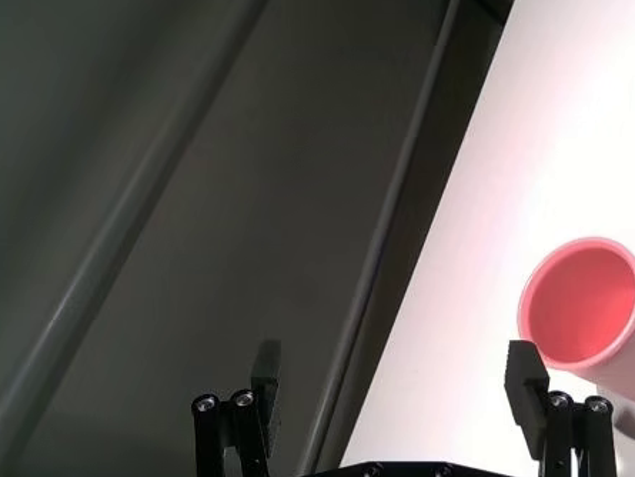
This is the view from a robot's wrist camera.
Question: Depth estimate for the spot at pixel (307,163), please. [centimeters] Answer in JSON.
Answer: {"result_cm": 102.6}

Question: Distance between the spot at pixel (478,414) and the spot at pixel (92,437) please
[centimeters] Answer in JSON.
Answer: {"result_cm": 59.8}

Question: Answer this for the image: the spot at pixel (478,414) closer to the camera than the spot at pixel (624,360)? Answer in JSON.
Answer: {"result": false}

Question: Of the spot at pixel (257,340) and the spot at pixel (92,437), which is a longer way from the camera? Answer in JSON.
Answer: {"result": "spot at pixel (257,340)"}

